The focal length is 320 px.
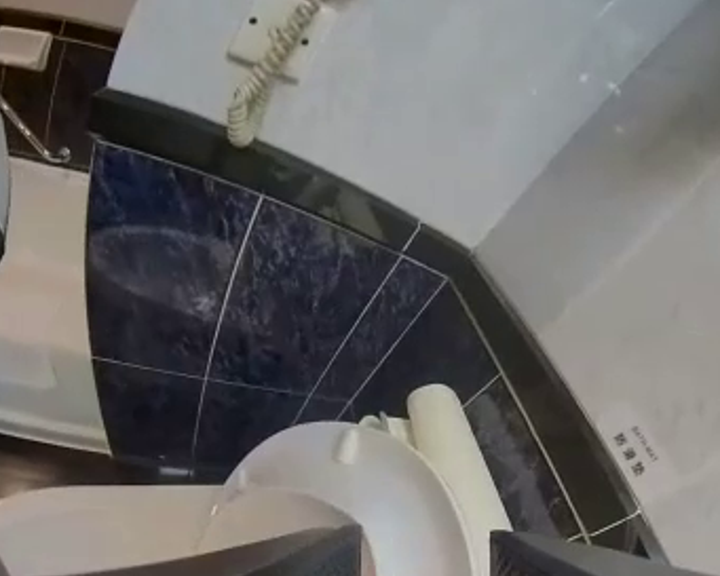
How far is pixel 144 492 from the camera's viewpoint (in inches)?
16.91

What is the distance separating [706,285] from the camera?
0.670ft

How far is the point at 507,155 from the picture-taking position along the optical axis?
0.449 metres

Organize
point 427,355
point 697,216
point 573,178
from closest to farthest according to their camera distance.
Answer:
1. point 697,216
2. point 573,178
3. point 427,355

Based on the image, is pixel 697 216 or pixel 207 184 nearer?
pixel 697 216

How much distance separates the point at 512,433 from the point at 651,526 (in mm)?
199

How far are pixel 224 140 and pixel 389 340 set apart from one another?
0.454 meters

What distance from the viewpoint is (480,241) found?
21.12 inches

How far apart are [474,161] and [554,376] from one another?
0.327 m

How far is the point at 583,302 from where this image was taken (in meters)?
0.325

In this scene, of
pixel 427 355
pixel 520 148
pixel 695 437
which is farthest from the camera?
pixel 427 355

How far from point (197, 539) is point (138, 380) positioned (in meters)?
0.346

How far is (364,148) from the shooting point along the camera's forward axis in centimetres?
43.2

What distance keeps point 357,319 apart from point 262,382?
10.18 inches

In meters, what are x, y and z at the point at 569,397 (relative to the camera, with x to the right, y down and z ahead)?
(0.234, 0.116, 0.293)

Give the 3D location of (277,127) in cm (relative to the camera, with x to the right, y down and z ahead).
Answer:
(-10.5, -20.0, 40.2)

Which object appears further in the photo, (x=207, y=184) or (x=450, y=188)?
(x=450, y=188)

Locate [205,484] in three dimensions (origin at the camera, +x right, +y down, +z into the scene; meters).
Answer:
(-0.495, 0.556, 0.828)

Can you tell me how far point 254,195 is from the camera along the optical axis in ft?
1.462

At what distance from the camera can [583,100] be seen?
1.302 feet

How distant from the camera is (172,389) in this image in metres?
0.633

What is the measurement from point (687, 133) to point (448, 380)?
0.488 metres
